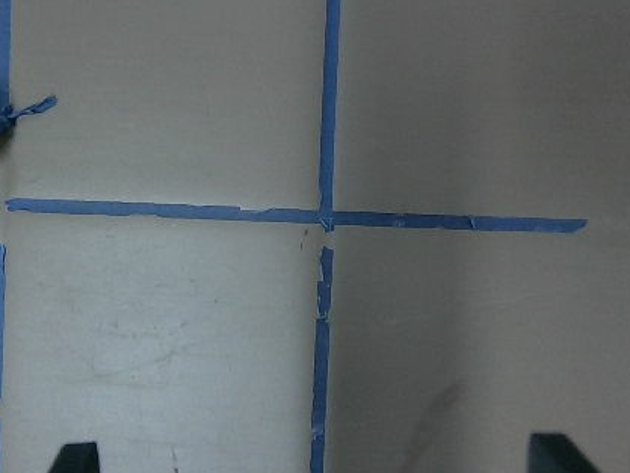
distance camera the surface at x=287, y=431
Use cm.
Roughly 52 cm.
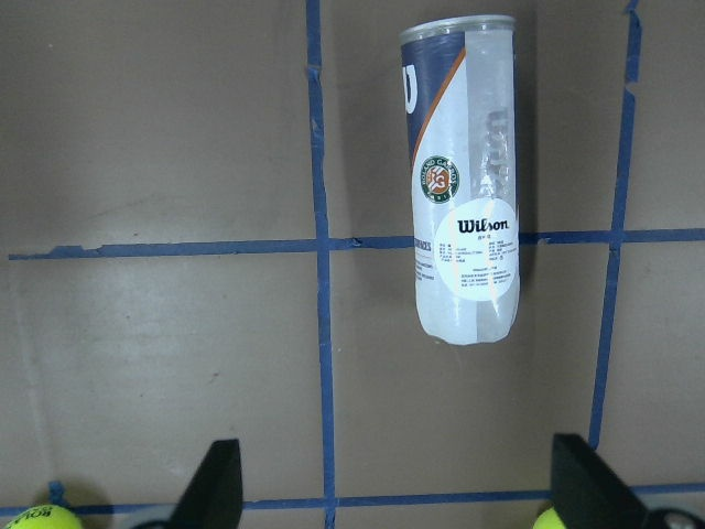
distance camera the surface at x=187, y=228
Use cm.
Roughly 40 cm.
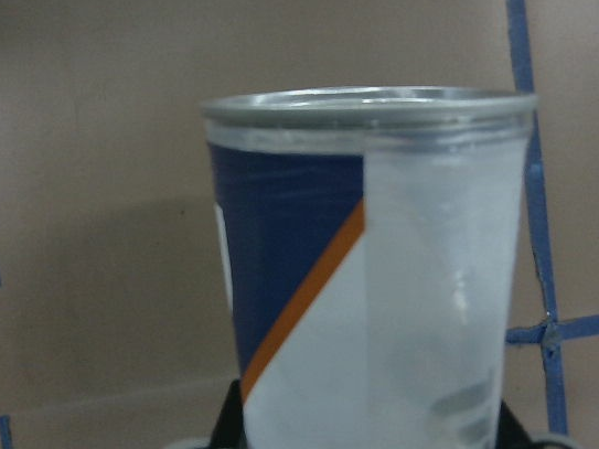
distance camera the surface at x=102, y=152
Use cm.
Roughly 21 cm.
